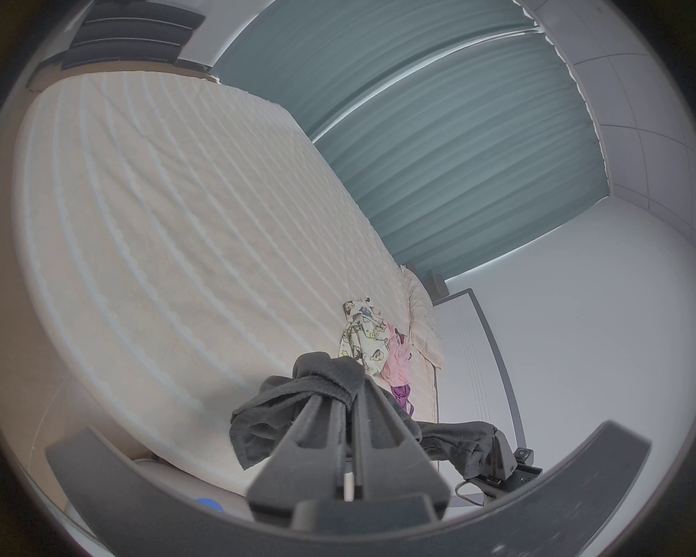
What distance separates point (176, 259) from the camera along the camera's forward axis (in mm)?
260

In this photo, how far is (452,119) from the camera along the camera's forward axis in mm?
1054

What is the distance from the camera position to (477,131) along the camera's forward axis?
1.045 m

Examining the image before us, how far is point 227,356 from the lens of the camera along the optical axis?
0.912ft

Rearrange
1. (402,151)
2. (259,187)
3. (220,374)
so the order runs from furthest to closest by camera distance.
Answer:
1. (402,151)
2. (259,187)
3. (220,374)

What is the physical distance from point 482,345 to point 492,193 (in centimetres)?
124.0

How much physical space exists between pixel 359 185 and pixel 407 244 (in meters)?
0.705

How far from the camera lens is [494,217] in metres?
1.375

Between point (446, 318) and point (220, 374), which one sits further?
point (446, 318)

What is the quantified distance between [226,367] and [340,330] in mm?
349

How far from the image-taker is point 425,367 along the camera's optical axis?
1.057m

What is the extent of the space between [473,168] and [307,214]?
1.440 meters

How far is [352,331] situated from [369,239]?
731 mm

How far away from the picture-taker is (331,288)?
621 millimetres

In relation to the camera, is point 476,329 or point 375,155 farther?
point 375,155

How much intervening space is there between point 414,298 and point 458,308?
49.9 centimetres

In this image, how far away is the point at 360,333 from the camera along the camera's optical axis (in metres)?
0.551

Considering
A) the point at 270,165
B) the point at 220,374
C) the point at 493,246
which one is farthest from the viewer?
the point at 493,246

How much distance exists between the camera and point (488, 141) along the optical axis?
3.474ft

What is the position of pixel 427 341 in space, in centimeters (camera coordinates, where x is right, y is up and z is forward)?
(46.8, -36.8, 102.5)

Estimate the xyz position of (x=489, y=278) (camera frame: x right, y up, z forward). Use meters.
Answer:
(1.257, 0.001, 1.429)

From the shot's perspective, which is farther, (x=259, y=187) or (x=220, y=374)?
(x=259, y=187)

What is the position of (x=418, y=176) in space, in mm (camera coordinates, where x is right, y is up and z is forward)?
(581, 842, 1370)
